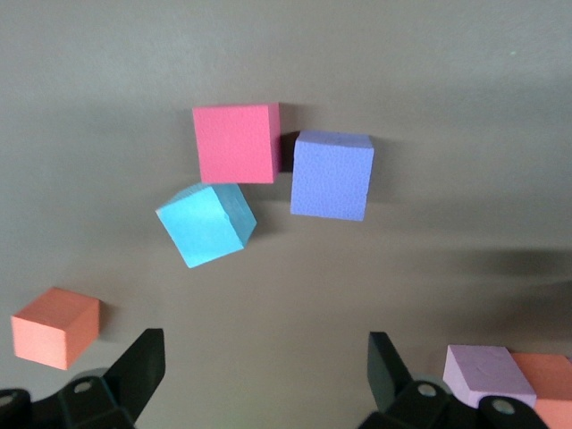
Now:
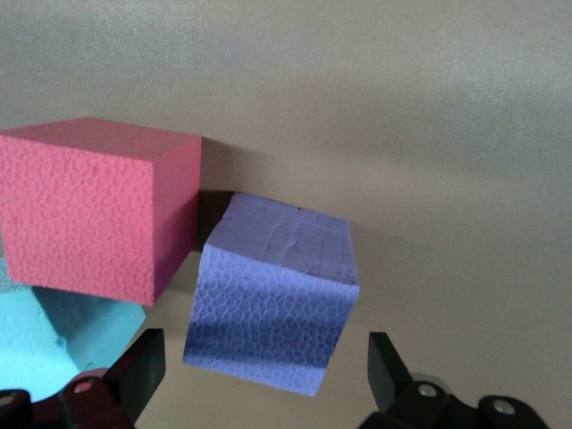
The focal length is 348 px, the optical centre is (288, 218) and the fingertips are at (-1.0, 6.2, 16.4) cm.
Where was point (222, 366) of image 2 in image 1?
[311, 211]
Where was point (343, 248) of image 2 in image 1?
[364, 141]
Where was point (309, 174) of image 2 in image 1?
[340, 112]
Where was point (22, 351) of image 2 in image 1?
[207, 225]
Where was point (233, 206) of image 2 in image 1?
[302, 133]
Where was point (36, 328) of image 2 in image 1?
[214, 209]
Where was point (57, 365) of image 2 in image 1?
[225, 230]
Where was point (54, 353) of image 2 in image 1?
[223, 223]
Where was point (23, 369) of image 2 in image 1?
[207, 237]
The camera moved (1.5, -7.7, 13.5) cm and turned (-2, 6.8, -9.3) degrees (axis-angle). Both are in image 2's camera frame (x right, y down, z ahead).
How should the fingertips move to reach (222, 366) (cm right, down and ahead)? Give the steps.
In image 1: (311, 211)
Lens distortion: small
Corrected for the turn = (311, 211) rotated by (2, -6.8, 9.3) degrees = (272, 199)
Disparity in y = 199 - 366 = -167 px
Pixels from centre = 199 - 218 = -19 px
Depth = (focal length · move down - pixels from centre · move ahead) / disparity = (348 · (-7.7) - (-19) · 13.5) / (-167) = (-2679.6 - (-256.5)) / (-167) = -2423.1 / (-167) = 14.5 cm
Right of the camera = (x - centre x) · depth / focal length = (222 - 288) · 14.5 / 348 = -2.8 cm
Down from the camera = (y - centre y) · depth / focal length = (366 - 218) · 14.5 / 348 = 6.2 cm
Offset = (right, down, depth) - fingertips = (-2.8, 6.2, 14.5) - (-1.0, 6.2, 16.4) = (-1.8, 0.0, -1.9) cm
Between the fingers? yes
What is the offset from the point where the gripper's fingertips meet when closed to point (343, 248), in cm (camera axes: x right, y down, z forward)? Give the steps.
In image 1: (364, 141)
Lens distortion: small
Corrected for the turn = (364, 141) rotated by (2, -6.8, 9.3) degrees = (334, 140)
Disparity in y = 140 - 248 = -108 px
Pixels from centre = 140 - 218 = -78 px
Depth = (focal length · move down - pixels from centre · move ahead) / disparity = (348 · (-7.7) - (-78) · 13.5) / (-108) = (-2679.6 - (-1053)) / (-108) = -1626.6 / (-108) = 15.1 cm
Right of the camera = (x - centre x) · depth / focal length = (343 - 288) · 15.1 / 348 = 2.4 cm
Down from the camera = (y - centre y) · depth / focal length = (248 - 218) · 15.1 / 348 = 1.3 cm
Offset = (right, down, depth) - fingertips = (2.4, 1.3, 15.1) - (-1.0, 6.2, 16.4) = (3.4, -4.9, -1.3) cm
Between the fingers? no
